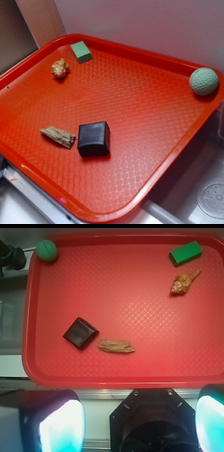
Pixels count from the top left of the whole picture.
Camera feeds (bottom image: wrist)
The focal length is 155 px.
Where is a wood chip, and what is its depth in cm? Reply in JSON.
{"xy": [115, 346], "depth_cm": 27.5}
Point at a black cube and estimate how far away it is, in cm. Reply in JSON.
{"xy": [80, 333], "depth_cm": 27.2}
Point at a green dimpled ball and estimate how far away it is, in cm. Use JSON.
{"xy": [46, 250], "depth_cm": 28.3}
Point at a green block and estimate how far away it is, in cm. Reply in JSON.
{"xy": [185, 252], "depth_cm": 29.3}
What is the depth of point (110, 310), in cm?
29.5
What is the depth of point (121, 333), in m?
0.291
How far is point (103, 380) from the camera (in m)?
0.276
